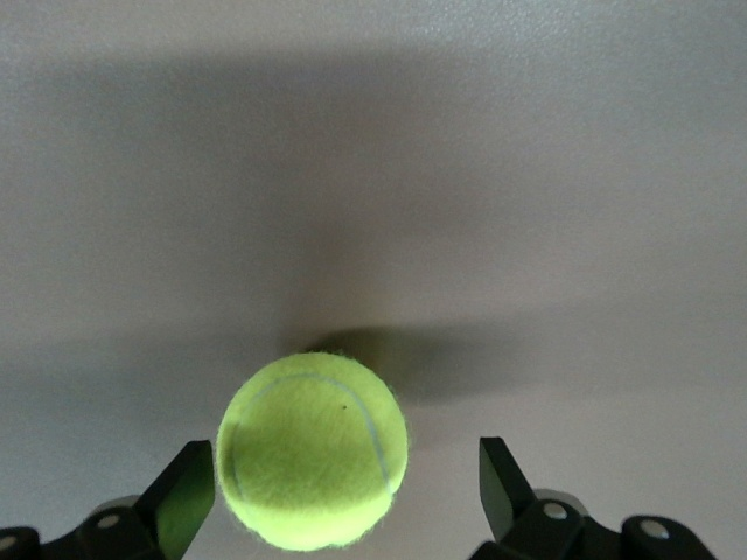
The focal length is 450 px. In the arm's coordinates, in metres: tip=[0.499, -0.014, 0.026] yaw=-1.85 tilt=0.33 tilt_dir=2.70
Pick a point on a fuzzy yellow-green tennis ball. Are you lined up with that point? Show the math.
Fuzzy yellow-green tennis ball: at (312, 434)
Where the gripper would land: (346, 446)
Offset right in the image ≈ -0.008 m
Offset up in the image ≈ 0.021 m
Image right, in the arm's axes = (cos(yaw), sin(yaw)) = (cos(-1.85), sin(-1.85)) = (-0.276, -0.961)
Image up, in the arm's axes = (-sin(yaw), cos(yaw)) = (0.961, -0.276)
Move = offset right × image right + offset up × image up = -0.008 × (-0.276, -0.961) + 0.021 × (0.961, -0.276) = (0.022, 0.002) m
Goal = tip + move = (0.499, -0.014) + (0.022, 0.002) = (0.521, -0.012) m
Distance to move = √(0.022² + 0.002²) = 0.022 m
Lined up (within 0.02 m)? 0.022 ≥ 0.02, so no
